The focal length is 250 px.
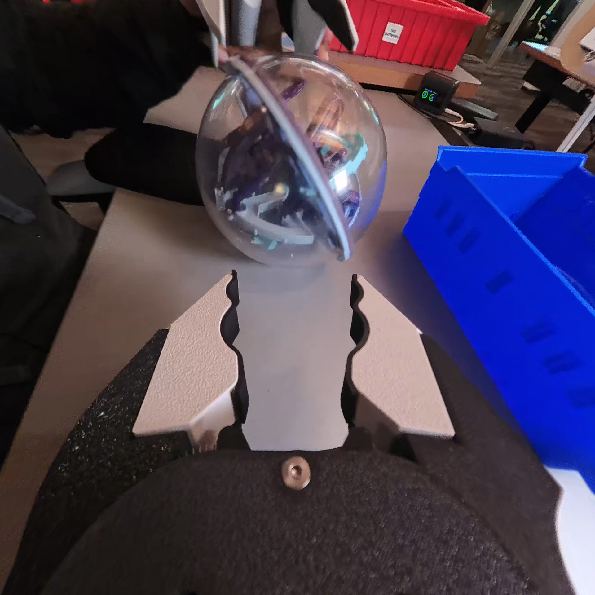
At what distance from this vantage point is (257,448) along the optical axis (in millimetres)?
178

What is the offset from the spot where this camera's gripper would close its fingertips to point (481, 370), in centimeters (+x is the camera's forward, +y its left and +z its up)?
(8.1, -17.2, -8.3)

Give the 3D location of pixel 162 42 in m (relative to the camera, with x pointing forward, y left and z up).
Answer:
(0.269, 0.146, 0.274)

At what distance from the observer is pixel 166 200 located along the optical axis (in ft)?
0.966

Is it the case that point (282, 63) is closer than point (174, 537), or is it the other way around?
point (174, 537)

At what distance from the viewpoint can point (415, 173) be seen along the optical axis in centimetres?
42.2

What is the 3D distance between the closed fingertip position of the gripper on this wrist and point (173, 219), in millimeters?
202

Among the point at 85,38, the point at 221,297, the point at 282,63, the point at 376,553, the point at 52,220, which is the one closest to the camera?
the point at 376,553

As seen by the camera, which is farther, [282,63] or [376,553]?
[282,63]

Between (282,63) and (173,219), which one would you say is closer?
(282,63)

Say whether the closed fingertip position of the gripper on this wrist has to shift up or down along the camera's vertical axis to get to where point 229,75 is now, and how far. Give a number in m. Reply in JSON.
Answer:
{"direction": "up", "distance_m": 0.121}

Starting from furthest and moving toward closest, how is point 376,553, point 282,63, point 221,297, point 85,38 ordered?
1. point 85,38
2. point 282,63
3. point 221,297
4. point 376,553

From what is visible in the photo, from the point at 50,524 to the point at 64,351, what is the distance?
193 millimetres

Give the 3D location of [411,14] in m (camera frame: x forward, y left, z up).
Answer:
(0.560, -0.256, 0.636)

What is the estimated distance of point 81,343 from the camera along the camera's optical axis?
193mm

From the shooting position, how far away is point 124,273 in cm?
23.2

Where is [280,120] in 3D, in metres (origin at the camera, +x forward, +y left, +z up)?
(0.132, 0.009, 0.094)

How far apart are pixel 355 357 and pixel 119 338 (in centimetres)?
20.1

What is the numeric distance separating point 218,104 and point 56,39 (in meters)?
0.281

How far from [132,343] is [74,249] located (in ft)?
0.361

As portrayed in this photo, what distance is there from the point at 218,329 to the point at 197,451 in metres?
0.039

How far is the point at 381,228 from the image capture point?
326mm

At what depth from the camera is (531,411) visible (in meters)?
0.199

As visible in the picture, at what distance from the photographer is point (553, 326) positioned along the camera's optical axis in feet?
0.567

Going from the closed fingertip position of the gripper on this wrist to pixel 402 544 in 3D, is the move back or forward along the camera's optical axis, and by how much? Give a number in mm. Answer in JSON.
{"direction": "back", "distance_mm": 112}

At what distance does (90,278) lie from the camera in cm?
22.4

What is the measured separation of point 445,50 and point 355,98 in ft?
2.485
